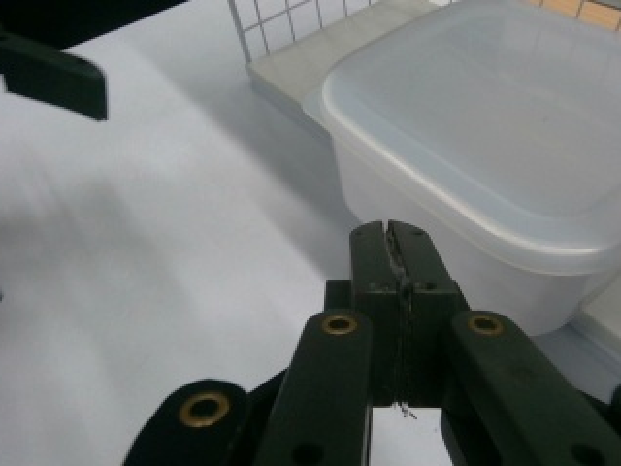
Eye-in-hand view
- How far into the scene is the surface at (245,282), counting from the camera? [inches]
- 8 inches from the camera.
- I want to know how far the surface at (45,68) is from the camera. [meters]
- Looks like 0.18 meters.
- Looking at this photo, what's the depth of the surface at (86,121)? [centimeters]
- I'd estimate 32 centimeters.
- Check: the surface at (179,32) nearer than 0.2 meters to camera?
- Nope
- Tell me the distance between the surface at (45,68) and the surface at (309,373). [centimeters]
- 18 centimeters or so.
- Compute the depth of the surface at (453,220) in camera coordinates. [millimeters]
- That's 123 millimeters.
